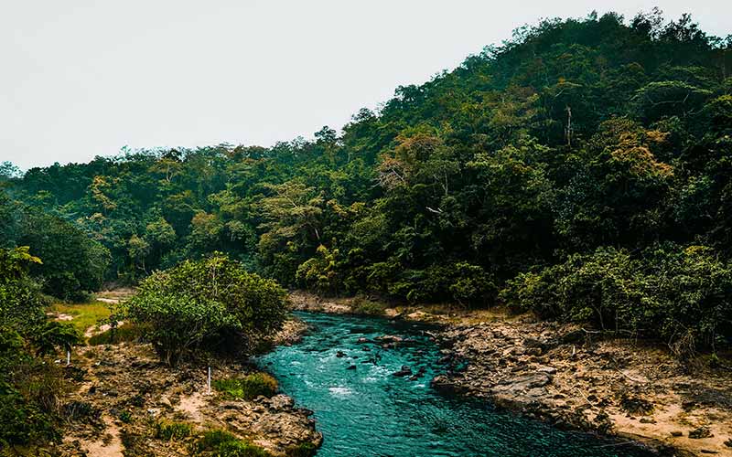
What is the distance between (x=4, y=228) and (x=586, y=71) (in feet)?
243

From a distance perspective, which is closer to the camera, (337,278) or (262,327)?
(262,327)

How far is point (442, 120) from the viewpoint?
78938 millimetres

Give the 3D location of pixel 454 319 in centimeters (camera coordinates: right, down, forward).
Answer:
(742, 765, 3816)

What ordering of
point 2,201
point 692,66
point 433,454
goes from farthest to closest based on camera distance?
point 692,66 → point 2,201 → point 433,454

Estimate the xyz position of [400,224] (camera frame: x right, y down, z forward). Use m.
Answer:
(3.64, -0.44, 48.12)

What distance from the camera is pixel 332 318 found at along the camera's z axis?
143 ft

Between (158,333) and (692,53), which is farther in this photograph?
(692,53)

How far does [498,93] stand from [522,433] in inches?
2591

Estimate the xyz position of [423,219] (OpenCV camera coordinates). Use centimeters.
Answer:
(585, -89, 4647)

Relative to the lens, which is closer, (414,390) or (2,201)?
(414,390)

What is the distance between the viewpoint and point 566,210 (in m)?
34.3

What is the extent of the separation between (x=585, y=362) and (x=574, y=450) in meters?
8.53

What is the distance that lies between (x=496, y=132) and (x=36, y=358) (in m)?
51.5

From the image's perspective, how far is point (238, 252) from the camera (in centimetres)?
7225

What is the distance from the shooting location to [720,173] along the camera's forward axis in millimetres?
24734

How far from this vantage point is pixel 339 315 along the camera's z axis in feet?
148

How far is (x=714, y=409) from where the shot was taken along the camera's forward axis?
16828mm

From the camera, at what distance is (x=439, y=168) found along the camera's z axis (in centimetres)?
4556

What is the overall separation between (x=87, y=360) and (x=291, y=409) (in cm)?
1079

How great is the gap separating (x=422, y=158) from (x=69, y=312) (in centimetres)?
3711

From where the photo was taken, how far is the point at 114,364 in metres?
21.7

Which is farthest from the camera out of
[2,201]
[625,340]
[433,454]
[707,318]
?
[2,201]
